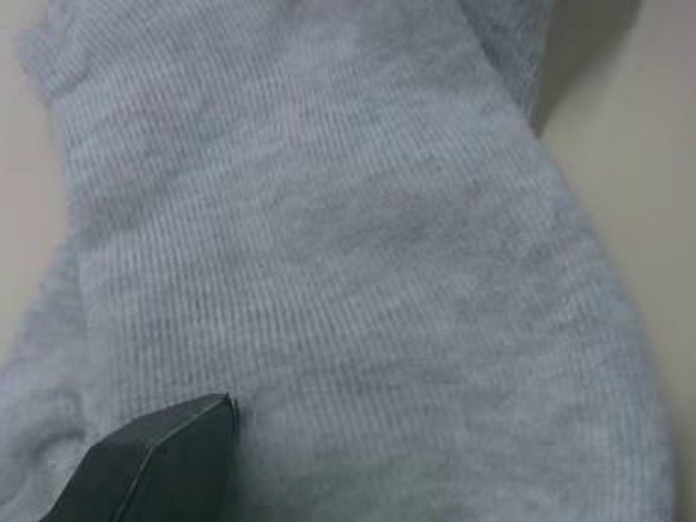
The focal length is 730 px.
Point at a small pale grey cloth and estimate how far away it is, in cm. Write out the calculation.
Location: (327, 227)
Endpoints: (10, 356), (644, 356)
Size in pixels = 644 - 10 = 634 px
Real size ≈ 9.4 cm
Distance = focal length * real size / size in pixels = 730 * 9.4 / 634 = 10.8 cm
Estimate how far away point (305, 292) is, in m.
0.104
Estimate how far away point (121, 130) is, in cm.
11.6
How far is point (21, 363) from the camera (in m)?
0.112
